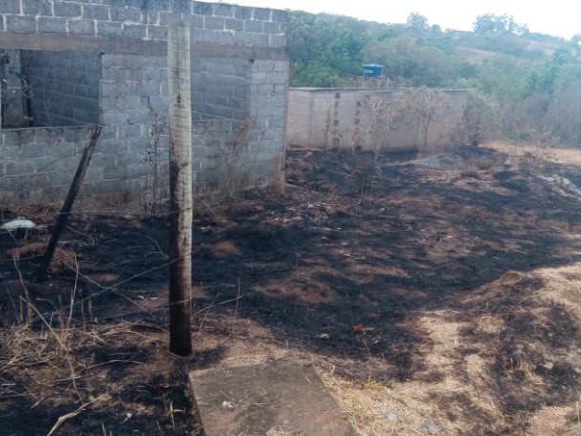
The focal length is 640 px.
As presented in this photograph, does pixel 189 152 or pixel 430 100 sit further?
pixel 430 100

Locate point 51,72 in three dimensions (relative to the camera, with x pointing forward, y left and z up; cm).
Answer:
(1008, 364, 222)

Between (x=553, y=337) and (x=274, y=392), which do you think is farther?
(x=553, y=337)

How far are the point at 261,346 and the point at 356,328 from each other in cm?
105

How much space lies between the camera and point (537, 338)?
552cm

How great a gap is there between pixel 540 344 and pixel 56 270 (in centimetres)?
452

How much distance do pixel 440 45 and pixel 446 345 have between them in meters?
38.0

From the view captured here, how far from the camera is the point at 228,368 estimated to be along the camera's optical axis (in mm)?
4305

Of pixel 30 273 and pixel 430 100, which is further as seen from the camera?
pixel 430 100

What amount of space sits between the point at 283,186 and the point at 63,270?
212 inches

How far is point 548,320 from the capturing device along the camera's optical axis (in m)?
5.75

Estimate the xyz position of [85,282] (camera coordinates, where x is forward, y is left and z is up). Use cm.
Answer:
(622, 193, -61)

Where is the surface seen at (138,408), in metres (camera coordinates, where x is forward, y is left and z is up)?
(4.01, 0.93, -1.17)

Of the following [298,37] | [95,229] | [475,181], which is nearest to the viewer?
[95,229]

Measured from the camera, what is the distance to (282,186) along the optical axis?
11.2m

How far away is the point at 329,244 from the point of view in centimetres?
847

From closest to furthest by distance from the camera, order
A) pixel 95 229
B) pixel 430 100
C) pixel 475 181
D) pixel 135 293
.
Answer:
1. pixel 135 293
2. pixel 95 229
3. pixel 475 181
4. pixel 430 100

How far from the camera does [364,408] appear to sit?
4095 millimetres

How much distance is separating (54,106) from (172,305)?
6.75m

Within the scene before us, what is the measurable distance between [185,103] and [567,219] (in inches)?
336

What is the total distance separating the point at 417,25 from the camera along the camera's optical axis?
56575mm

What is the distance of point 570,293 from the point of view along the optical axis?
6.31 meters

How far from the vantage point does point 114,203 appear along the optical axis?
9089mm
